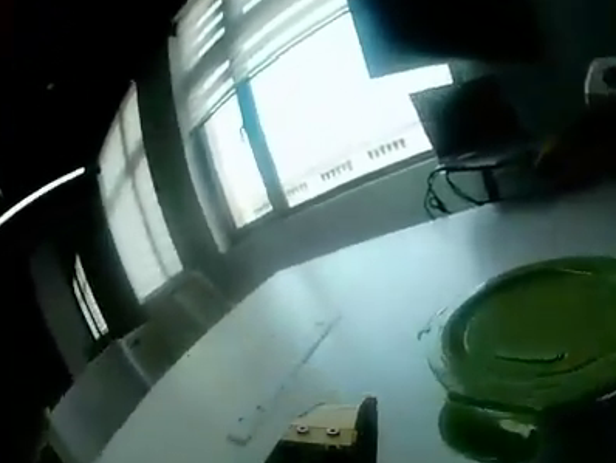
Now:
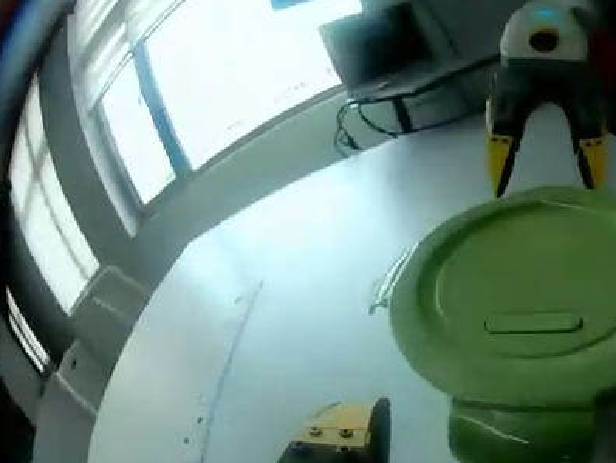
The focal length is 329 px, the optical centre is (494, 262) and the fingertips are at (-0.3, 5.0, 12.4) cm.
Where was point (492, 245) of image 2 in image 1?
[518, 299]
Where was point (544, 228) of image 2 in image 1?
[553, 288]
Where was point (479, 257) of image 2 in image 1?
[500, 307]
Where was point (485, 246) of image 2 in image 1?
[512, 300]
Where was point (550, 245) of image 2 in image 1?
[560, 300]
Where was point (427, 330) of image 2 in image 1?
[453, 357]
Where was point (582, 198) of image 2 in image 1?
[597, 265]
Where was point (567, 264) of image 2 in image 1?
[569, 314]
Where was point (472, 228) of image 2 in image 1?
[504, 285]
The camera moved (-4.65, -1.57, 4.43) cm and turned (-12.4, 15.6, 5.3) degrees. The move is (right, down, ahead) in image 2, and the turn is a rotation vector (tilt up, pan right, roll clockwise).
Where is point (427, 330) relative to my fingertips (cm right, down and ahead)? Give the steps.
In image 1: (453, 357)
Lens distortion: small
With the camera's turn undone = (453, 357) rotated by (12.4, -15.6, -5.3) degrees = (366, 295)
Disparity in x = 366 - 427 = -61 px
Pixels from centre = 366 - 494 = -128 px
Depth = (focal length * move right - pixels from centre * move ahead) / disparity = (329 * (-4.65) - (-128) * 4.43) / (-61) = (-1529.85 - (-567.04)) / (-61) = -962.81 / (-61) = 15.8 cm
Right of the camera: about -3.3 cm
Down from the camera: about 3.4 cm
Offset = (right, down, depth) - fingertips = (-3.3, 3.4, 15.8) - (-0.3, 5.0, 12.4) = (-3.0, -1.6, 3.4) cm
Would closing now pinch that exact spot? no
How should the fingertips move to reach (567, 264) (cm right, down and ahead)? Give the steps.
In image 1: (569, 314)
Lens distortion: small
With the camera's turn undone = (569, 314) rotated by (12.4, -15.6, -5.3) degrees = (479, 239)
Disparity in x = 479 - 567 = -88 px
Pixels from centre = 479 - 494 = -15 px
Depth = (focal length * move right - pixels from centre * move ahead) / disparity = (329 * (-4.65) - (-15) * 4.43) / (-88) = (-1529.85 - (-66.45)) / (-88) = -1463.4 / (-88) = 16.6 cm
Right of the camera = (x - centre x) * depth / focal length = (567 - 494) * 16.6 / 329 = 3.7 cm
Down from the camera = (y - centre y) * depth / focal length = (264 - 262) * 16.6 / 329 = 0.1 cm
Offset = (right, down, depth) - fingertips = (3.7, 0.1, 16.6) - (-0.3, 5.0, 12.4) = (4.0, -4.9, 4.2) cm
Would closing now pinch that exact spot? no
